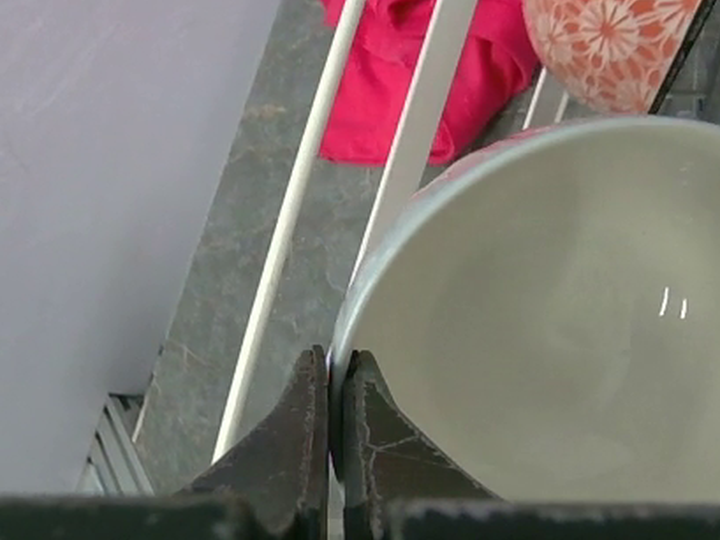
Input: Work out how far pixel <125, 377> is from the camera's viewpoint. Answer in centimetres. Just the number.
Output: 68.1
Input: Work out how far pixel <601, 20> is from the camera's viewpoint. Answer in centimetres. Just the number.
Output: 14.7
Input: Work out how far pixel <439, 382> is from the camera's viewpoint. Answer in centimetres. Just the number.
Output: 17.3
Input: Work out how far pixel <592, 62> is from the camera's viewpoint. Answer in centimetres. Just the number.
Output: 15.7
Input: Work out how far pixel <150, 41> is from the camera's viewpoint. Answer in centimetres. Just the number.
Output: 57.5
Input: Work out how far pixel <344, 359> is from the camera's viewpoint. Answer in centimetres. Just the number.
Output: 13.1
